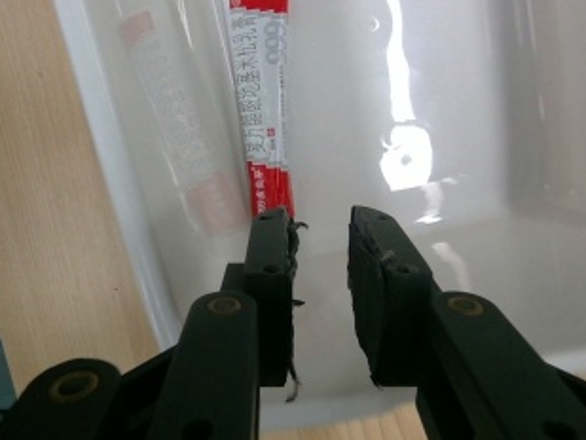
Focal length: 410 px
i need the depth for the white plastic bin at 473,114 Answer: 21.2 cm.
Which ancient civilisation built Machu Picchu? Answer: Machu Picchu was built by the Inca in the 15th century.
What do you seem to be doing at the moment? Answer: Probably picking or placing a red and white package in a bin
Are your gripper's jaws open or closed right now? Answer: Open, with a gap between them
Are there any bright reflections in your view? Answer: Yes, bright glare from a light shows on the shiny white surface at the upper right.
